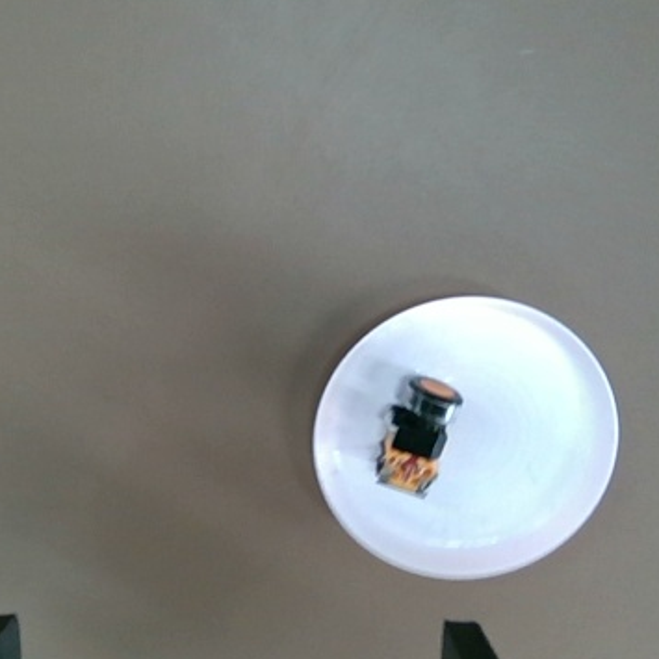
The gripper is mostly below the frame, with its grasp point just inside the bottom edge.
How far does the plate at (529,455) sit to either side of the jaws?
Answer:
right 17 cm
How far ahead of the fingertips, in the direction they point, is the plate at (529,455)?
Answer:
29 cm
